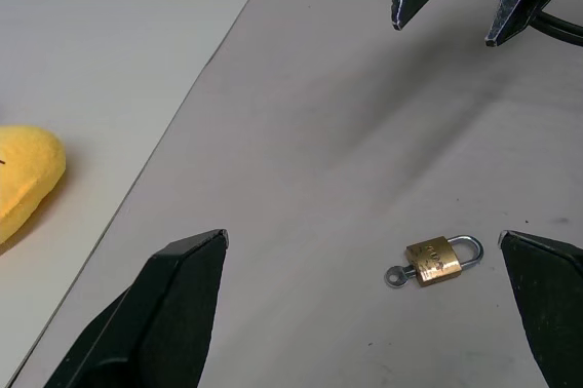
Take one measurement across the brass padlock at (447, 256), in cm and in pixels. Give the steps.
Real size ≈ 5.7 cm
Edges: (385, 275), (482, 246)
Size in pixels = sqrt((482 - 385)^2 + (275 - 246)^2) = 101 px
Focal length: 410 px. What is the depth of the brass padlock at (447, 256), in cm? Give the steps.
Depth = focal length * real size / size in pixels = 410 * 5.7 / 101 = 23.1 cm
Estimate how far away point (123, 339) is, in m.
0.061
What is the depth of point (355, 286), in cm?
21.8
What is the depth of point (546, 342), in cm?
8.4
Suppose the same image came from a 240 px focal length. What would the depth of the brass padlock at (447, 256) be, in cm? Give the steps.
Depth = focal length * real size / size in pixels = 240 * 5.7 / 101 = 13.5 cm
